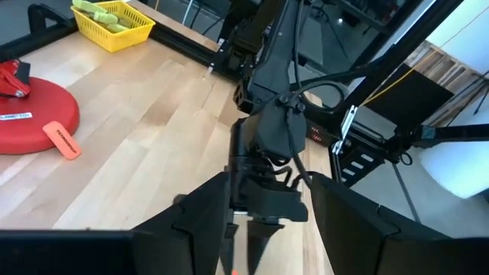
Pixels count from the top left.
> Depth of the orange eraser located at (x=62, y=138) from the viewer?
The orange eraser located at (x=62, y=138) sits about 14.3 inches away.
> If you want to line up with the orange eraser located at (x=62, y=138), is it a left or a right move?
Hmm, left.
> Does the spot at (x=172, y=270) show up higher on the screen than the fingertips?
No.
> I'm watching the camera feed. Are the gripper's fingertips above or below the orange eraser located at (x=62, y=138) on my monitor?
In the 2D image, the gripper's fingertips are below the orange eraser located at (x=62, y=138).
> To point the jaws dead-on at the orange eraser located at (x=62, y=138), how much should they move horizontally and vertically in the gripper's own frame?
The alignment correction needed for the orange eraser located at (x=62, y=138) in the gripper's frame is 11.2 inches to the left and 2.6 inches down.
